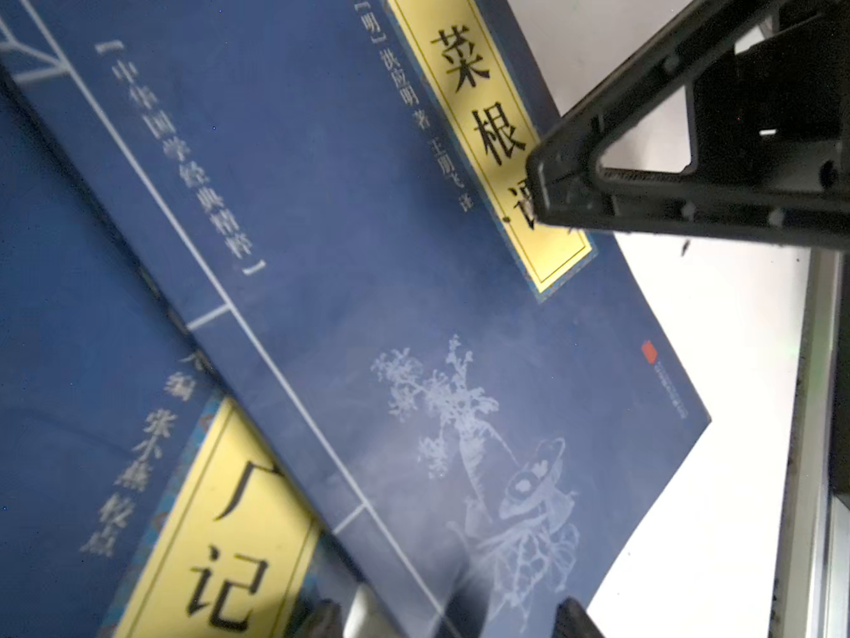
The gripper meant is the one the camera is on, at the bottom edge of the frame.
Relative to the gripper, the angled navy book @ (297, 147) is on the left.
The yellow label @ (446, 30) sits 0.149 m from the gripper's fingertips.
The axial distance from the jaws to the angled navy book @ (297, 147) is 0.049 m.
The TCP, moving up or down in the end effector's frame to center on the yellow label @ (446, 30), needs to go 0.116 m up.
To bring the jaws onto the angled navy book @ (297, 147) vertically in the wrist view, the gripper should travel 0.087 m up.
